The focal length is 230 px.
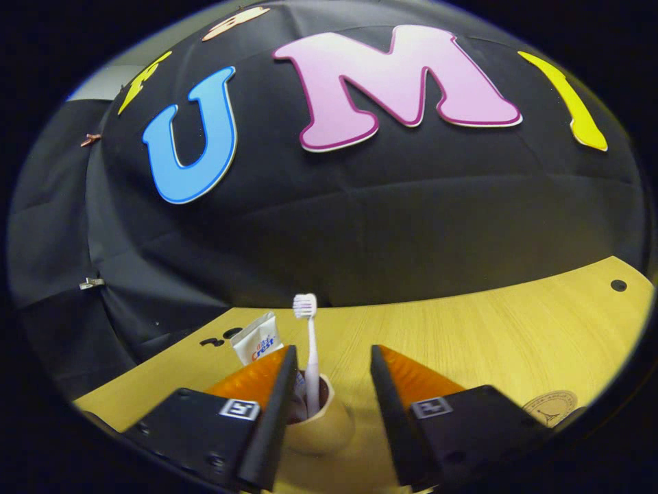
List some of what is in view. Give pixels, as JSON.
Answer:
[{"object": "toothpaste tube", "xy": [255, 339]}, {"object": "round coaster", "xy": [553, 405]}, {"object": "beige handled cup", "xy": [314, 425]}, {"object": "white plastic toothbrush", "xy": [312, 373]}]

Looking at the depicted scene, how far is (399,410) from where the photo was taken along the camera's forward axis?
63 mm

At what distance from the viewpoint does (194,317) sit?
0.549 metres

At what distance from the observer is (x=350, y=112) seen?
0.859ft

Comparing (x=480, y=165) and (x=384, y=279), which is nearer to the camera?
(x=480, y=165)

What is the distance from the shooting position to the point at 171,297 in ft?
1.745

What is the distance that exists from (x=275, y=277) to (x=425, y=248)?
0.299m

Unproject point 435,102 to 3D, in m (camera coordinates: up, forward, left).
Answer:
(0.239, 0.224, -0.155)

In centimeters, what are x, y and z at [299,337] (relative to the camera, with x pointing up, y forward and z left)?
(-18.3, 36.1, 5.3)

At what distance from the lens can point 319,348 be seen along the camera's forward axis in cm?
32.1

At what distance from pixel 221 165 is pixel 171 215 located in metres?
0.225

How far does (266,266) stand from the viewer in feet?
1.437

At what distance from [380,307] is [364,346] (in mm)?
129

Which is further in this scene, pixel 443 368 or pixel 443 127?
pixel 443 127

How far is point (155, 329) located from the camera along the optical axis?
0.530 metres

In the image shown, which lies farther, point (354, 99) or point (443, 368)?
point (354, 99)

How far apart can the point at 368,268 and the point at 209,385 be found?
35.4 cm

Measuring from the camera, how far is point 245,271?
46.0 centimetres
